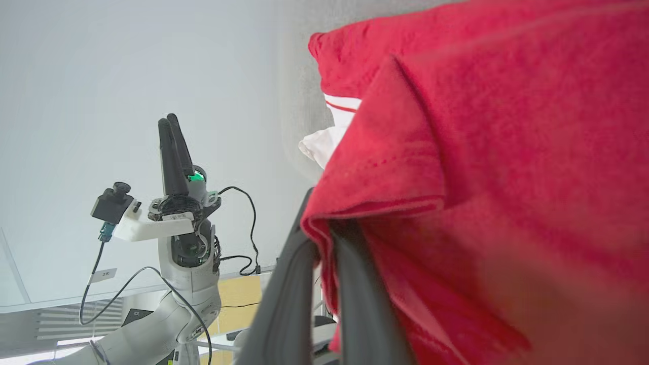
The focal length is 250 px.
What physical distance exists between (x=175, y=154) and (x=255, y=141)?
0.434 m

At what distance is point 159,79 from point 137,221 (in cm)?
45.5

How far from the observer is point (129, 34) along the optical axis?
0.535 meters

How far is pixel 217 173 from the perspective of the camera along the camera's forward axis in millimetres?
709

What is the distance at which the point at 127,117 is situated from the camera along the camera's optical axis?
1.950 feet

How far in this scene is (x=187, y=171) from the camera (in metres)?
0.299

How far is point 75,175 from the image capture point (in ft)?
2.002

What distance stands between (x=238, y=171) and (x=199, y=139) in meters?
0.135

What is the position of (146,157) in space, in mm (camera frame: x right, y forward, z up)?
(-465, 640, 57)

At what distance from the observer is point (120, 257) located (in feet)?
2.332

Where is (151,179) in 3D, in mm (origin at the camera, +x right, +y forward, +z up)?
(-469, 665, 0)

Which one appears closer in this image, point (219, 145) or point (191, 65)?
point (191, 65)

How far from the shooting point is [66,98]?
543 millimetres

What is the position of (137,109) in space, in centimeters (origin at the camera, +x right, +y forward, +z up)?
(-45.6, 59.5, 17.2)

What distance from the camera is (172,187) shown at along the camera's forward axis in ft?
0.912

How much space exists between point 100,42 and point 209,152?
1.094 ft

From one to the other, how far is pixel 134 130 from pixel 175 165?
1.529ft

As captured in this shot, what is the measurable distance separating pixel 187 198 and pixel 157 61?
46.9 cm

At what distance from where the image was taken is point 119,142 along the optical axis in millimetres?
608
